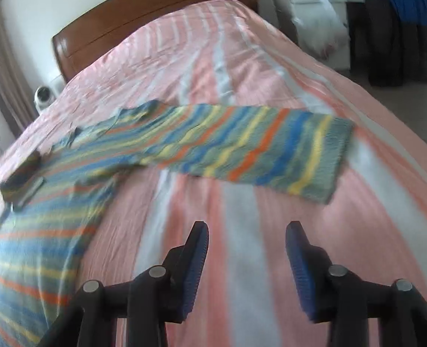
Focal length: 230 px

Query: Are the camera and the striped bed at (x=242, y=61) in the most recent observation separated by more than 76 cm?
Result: no
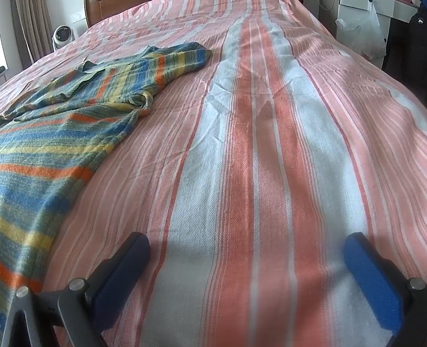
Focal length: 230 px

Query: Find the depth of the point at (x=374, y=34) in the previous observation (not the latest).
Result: The point at (x=374, y=34) in the previous observation (not the latest) sits 104.4 cm from the camera.
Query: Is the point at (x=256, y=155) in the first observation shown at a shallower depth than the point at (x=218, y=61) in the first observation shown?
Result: yes
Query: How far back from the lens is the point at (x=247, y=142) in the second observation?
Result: The camera depth at the point at (x=247, y=142) in the second observation is 15.3 cm.
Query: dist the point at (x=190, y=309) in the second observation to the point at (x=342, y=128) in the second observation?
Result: The 3D distance between the point at (x=190, y=309) in the second observation and the point at (x=342, y=128) in the second observation comes to 15.2 cm.
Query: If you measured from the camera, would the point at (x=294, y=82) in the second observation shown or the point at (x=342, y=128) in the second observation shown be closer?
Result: From the camera's viewpoint, the closer of the point at (x=294, y=82) in the second observation shown and the point at (x=342, y=128) in the second observation shown is the point at (x=342, y=128) in the second observation shown.
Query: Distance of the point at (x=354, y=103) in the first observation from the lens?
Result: As far as I can tell, the point at (x=354, y=103) in the first observation is 28.1 cm from the camera.
